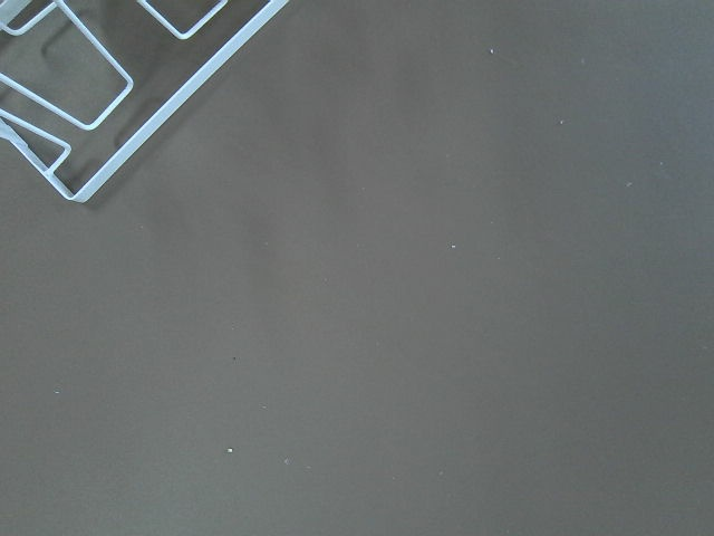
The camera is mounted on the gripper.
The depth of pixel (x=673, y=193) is 34cm.
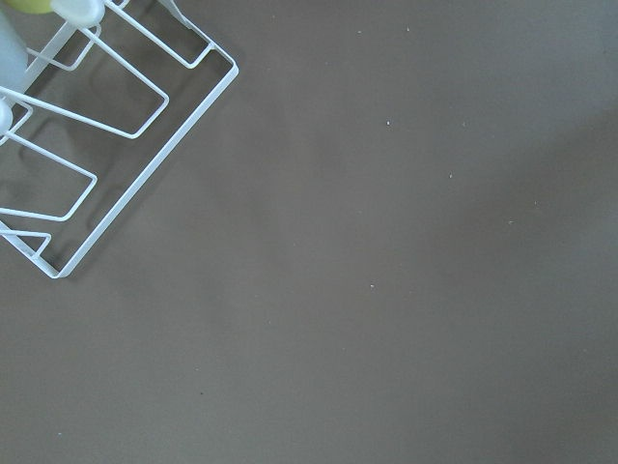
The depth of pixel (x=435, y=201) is 36cm.
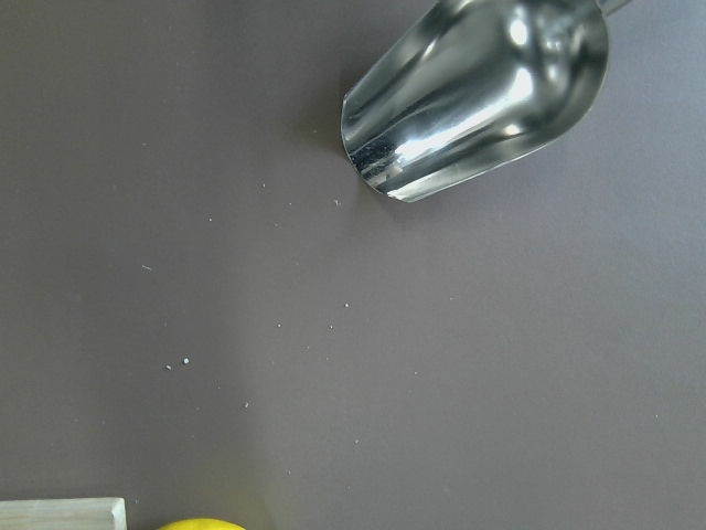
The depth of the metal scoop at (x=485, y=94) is 28cm.
